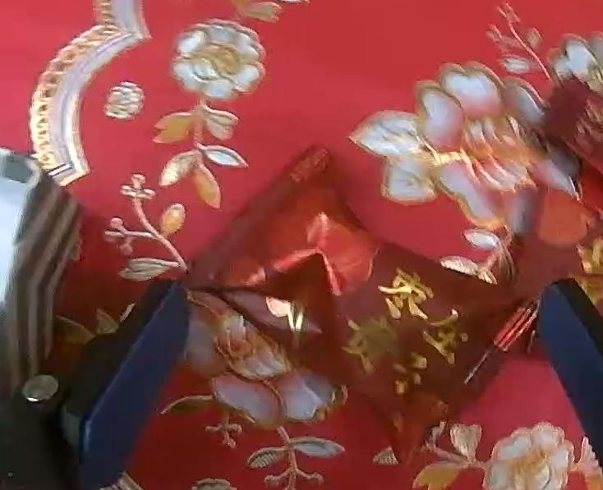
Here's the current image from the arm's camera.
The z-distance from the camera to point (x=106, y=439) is 0.078 m.
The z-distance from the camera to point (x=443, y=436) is 0.130 m.
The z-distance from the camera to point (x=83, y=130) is 0.133 m.
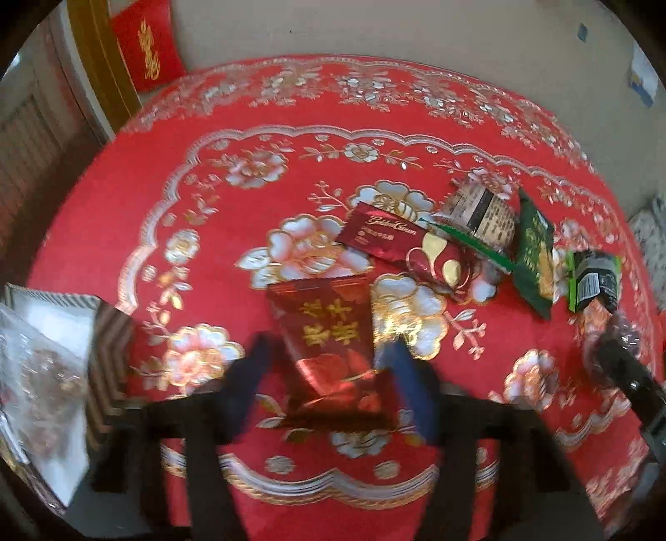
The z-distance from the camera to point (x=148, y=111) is 0.273 m.
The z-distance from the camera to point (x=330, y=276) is 0.141 m.
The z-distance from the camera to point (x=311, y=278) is 0.140 m.
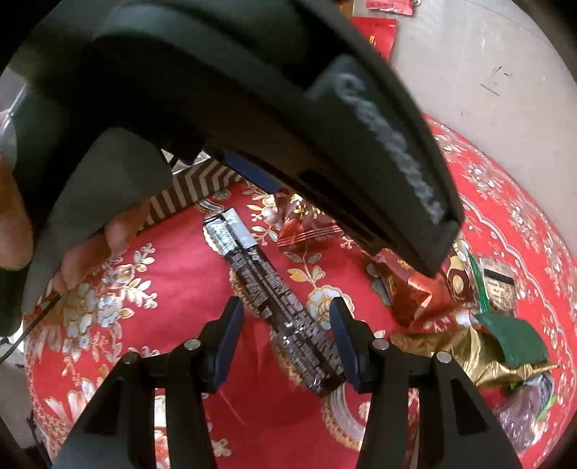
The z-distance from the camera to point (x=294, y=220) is 0.143 m.
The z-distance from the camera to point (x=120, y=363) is 0.060 m.
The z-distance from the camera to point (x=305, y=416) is 0.091 m.
